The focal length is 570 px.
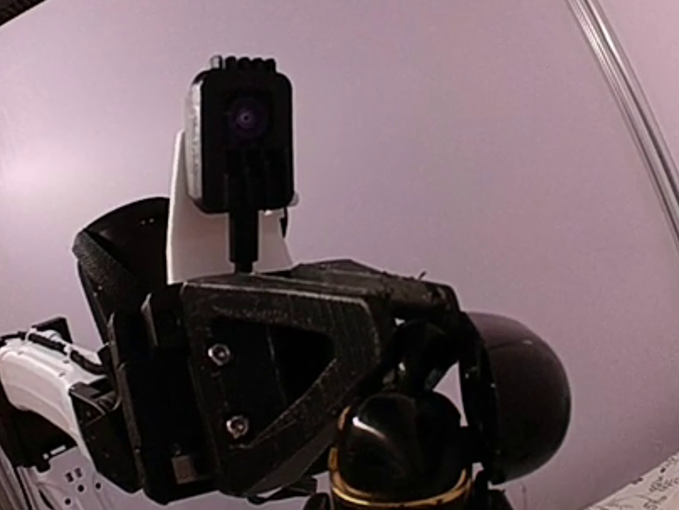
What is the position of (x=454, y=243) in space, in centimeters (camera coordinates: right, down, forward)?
(14.5, -1.4, 71.1)

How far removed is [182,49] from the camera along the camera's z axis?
722mm

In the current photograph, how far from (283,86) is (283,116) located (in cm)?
1.1

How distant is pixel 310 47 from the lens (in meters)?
0.721

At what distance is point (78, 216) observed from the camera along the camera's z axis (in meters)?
0.715

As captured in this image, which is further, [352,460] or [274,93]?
[274,93]

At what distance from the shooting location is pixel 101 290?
25.4 centimetres

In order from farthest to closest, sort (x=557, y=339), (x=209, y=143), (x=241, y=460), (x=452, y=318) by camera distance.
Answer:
1. (x=557, y=339)
2. (x=209, y=143)
3. (x=241, y=460)
4. (x=452, y=318)

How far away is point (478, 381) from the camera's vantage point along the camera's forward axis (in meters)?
0.084

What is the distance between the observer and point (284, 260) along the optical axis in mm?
214

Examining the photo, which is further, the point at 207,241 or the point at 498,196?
the point at 498,196

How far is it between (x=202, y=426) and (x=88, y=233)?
12.5 centimetres

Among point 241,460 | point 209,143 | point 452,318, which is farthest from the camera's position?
point 209,143

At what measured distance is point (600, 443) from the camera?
70.1 centimetres

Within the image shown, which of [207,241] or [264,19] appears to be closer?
[207,241]

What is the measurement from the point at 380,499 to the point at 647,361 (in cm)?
76.2

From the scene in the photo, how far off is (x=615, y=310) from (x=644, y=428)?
0.179 m

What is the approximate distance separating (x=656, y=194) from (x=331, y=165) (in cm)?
45.2

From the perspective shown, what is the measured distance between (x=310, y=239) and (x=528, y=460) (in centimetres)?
63.9

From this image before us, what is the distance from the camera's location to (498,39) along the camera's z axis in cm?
72.1

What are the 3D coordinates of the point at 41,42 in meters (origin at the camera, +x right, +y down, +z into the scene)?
(-0.443, -0.299, 0.724)

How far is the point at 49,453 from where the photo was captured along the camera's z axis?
460 mm

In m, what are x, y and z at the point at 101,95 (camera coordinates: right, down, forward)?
(-0.329, -0.212, 0.721)
